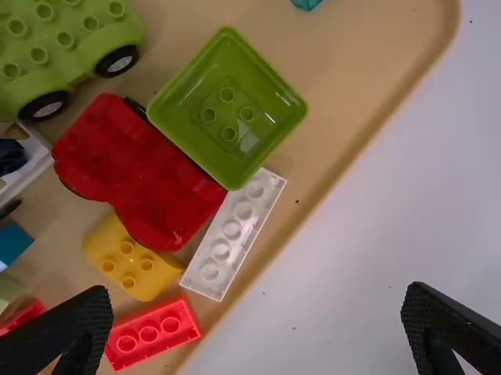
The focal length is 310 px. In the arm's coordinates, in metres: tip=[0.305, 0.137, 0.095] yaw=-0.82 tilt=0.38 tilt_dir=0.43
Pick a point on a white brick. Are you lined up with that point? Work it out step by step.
White brick: at (232, 234)
Going straight down, the gripper lands at: (237, 225)
Offset right in the image ≈ -0.003 m
Offset up in the image ≈ -0.006 m
Image right, in the arm's axes = (cos(yaw), sin(yaw)) = (cos(-0.82), sin(-0.82)) = (0.682, -0.731)
Image up, in the arm's axes = (-sin(yaw), cos(yaw)) = (0.731, 0.682)
Move = offset right · image right + offset up · image up = -0.003 · (0.682, -0.731) + (-0.006) · (0.731, 0.682) = (-0.006, -0.002) m
New position = tip + move = (0.305, 0.137) + (-0.006, -0.002) = (0.299, 0.135) m
Length of the move = √((-0.006)² + (-0.002)²) = 0.006 m
Lined up (within 0.02 m)? 0.006 < 0.02, so yes
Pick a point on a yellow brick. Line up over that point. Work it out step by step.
Yellow brick: at (129, 261)
Going straight down, the gripper lands at: (237, 225)
Offset right in the image ≈ -0.069 m
Offset up in the image ≈ -0.019 m
Image right, in the arm's axes = (cos(yaw), sin(yaw)) = (cos(-0.82), sin(-0.82)) = (0.682, -0.731)
Image up, in the arm's axes = (-sin(yaw), cos(yaw)) = (0.731, 0.682)
Move = offset right · image right + offset up · image up = -0.069 · (0.682, -0.731) + (-0.019) · (0.731, 0.682) = (-0.061, 0.037) m
New position = tip + move = (0.305, 0.137) + (-0.061, 0.037) = (0.244, 0.174) m
Length of the move = √((-0.061)² + 0.037²) = 0.071 m
Lined up before moving (within 0.02 m)? 0.071 ≥ 0.02, so no
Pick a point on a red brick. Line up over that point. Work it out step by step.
Red brick: at (153, 333)
Going straight down, the gripper lands at: (237, 225)
Offset right in the image ≈ -0.060 m
Offset up in the image ≈ -0.077 m
Image right, in the arm's axes = (cos(yaw), sin(yaw)) = (cos(-0.82), sin(-0.82)) = (0.682, -0.731)
Image up, in the arm's axes = (-sin(yaw), cos(yaw)) = (0.731, 0.682)
Move = offset right · image right + offset up · image up = -0.060 · (0.682, -0.731) + (-0.077) · (0.731, 0.682) = (-0.097, -0.009) m
New position = tip + move = (0.305, 0.137) + (-0.097, -0.009) = (0.208, 0.128) m
Length of the move = √((-0.097)² + (-0.009)²) = 0.097 m
Lined up before moving (within 0.02 m)? 0.097 ≥ 0.02, so no
